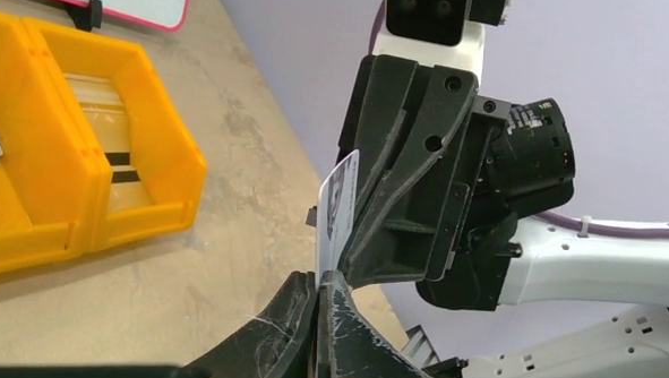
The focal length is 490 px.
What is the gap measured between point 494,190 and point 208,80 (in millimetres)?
515

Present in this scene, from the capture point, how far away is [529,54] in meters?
0.69

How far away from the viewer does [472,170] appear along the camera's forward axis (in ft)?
0.80

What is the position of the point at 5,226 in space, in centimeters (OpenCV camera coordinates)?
(-24.0, 2.8, 35.4)

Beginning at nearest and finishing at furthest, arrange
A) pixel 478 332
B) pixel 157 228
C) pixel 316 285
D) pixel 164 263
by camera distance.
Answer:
pixel 316 285 < pixel 157 228 < pixel 164 263 < pixel 478 332

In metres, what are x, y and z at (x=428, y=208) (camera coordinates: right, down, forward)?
(0.045, 0.010, 0.233)

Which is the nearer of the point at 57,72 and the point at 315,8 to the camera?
the point at 57,72

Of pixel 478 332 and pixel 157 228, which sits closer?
pixel 157 228

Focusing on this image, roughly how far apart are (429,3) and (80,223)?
0.916 ft

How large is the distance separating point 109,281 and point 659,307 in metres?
0.47

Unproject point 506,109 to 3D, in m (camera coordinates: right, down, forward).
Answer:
(0.086, -0.040, 0.241)

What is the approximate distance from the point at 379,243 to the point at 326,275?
0.233 ft

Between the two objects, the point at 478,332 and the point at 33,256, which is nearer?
the point at 33,256

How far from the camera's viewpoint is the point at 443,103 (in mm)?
223

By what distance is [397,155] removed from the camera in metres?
0.21

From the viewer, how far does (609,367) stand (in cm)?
40.1

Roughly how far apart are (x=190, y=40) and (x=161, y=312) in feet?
1.48

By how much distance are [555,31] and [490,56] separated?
3.57 inches

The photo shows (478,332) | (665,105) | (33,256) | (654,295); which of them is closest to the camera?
(33,256)

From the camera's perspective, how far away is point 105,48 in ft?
1.44

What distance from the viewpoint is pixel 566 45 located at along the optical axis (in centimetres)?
66.4

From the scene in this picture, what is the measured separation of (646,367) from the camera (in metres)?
0.39

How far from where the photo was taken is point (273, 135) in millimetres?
783
